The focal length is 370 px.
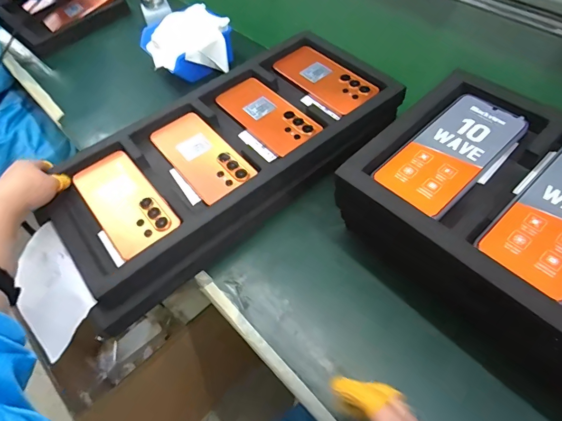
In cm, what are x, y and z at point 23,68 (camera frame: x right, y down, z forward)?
(-53.2, -29.5, 76.6)

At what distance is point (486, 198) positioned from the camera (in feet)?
1.164

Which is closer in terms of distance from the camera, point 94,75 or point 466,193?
point 466,193

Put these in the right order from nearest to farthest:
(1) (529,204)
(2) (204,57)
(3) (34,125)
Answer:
(1) (529,204)
(2) (204,57)
(3) (34,125)

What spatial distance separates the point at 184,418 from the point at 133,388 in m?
0.341

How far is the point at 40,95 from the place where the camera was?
68.2 centimetres

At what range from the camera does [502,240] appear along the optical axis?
32.7 centimetres

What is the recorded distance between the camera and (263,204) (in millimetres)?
470

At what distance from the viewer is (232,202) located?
0.445 metres

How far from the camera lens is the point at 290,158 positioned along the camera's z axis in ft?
1.563

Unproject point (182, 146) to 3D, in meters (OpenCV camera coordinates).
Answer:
(-0.139, -0.090, 0.521)

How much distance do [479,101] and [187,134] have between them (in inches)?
14.79

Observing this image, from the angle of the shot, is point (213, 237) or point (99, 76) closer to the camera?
point (213, 237)

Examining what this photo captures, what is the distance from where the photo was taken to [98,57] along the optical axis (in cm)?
77.7

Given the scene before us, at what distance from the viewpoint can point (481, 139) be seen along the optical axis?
391 millimetres

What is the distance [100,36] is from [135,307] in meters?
0.660

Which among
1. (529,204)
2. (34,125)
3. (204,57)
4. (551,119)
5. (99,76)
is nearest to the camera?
(529,204)

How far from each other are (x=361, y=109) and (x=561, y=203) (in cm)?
26.7

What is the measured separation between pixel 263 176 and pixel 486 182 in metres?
0.247

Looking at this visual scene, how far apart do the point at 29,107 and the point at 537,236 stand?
1.000m

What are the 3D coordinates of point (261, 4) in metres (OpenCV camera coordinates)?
(-0.085, -0.908, 1.630)

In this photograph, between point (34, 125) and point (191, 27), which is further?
point (34, 125)

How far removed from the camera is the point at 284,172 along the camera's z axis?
18.41 inches
